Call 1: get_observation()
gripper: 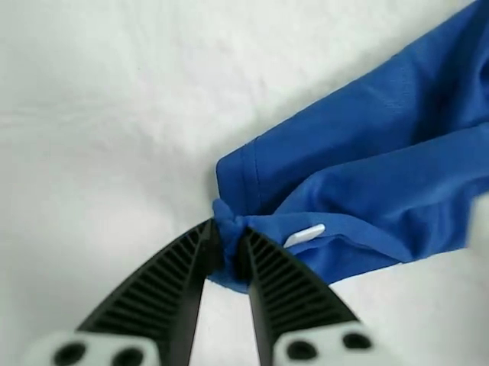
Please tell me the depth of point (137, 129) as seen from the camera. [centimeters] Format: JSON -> {"result_cm": 18.3}
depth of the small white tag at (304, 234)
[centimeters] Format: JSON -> {"result_cm": 14.6}
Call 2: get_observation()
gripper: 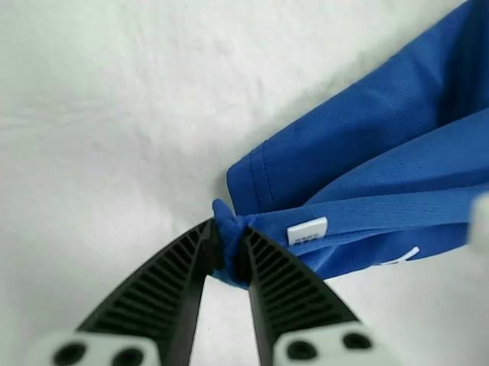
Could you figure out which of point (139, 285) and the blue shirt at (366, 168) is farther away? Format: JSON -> {"result": "blue shirt at (366, 168)"}
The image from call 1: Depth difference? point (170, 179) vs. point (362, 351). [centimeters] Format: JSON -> {"result_cm": 11.4}
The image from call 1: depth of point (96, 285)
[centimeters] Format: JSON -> {"result_cm": 20.3}
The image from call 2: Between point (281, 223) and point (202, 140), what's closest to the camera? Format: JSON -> {"result": "point (281, 223)"}
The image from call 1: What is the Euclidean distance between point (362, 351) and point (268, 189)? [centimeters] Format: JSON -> {"result_cm": 10.4}
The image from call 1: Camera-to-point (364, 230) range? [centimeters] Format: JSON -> {"result_cm": 15.6}
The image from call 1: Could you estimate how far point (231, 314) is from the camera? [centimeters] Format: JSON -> {"result_cm": 19.9}
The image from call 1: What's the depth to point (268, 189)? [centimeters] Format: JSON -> {"result_cm": 17.1}
